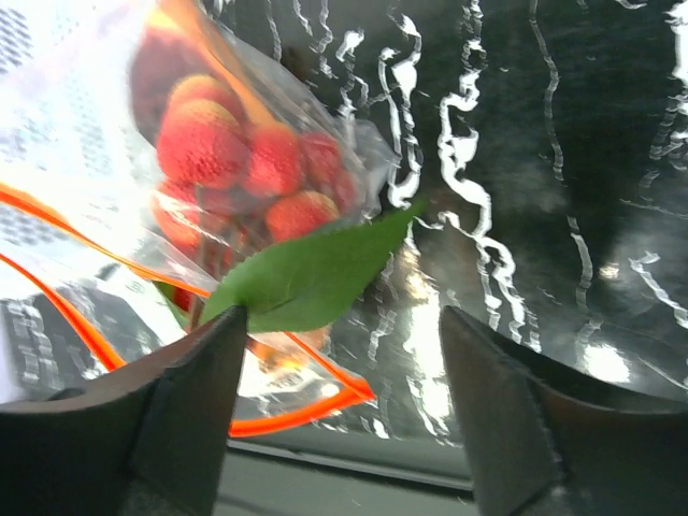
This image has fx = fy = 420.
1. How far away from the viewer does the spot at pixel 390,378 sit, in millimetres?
Close to 312 millimetres.
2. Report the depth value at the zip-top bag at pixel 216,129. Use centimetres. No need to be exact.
I'd say 19 centimetres.
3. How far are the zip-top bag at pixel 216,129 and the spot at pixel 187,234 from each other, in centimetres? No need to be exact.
Straight line: 5 centimetres.
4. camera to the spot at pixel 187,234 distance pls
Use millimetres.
Roughly 208 millimetres.
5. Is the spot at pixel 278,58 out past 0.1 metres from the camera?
Yes
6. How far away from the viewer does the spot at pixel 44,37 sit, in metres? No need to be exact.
The depth is 0.45 metres.
